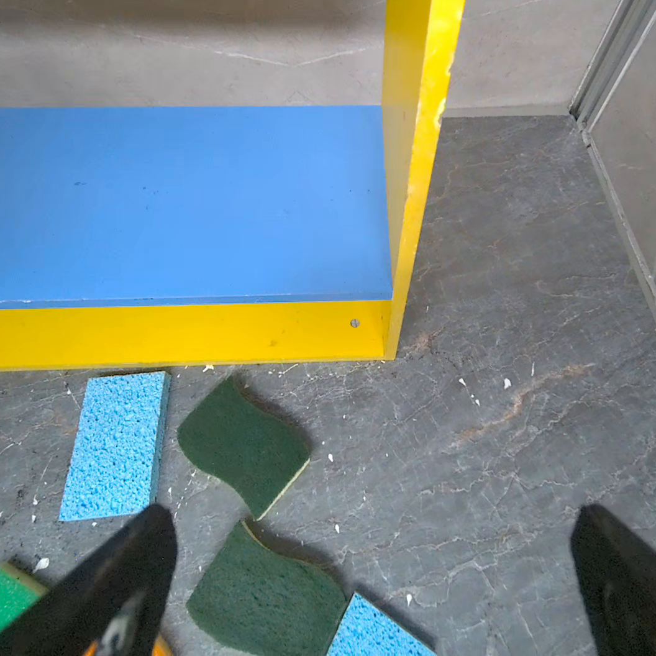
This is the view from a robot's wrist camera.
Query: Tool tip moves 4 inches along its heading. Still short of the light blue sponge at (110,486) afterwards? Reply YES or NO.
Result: YES
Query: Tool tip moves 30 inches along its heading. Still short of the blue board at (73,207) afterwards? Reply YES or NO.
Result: NO
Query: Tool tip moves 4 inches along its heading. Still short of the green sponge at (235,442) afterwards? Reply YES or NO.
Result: YES
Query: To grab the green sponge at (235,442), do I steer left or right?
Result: Left
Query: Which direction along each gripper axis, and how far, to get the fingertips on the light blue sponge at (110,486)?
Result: Left by 235 millimetres; down by 234 millimetres; forward by 199 millimetres
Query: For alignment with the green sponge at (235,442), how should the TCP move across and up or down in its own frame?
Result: Left by 126 millimetres; down by 209 millimetres
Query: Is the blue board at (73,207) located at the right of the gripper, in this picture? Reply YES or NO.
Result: NO
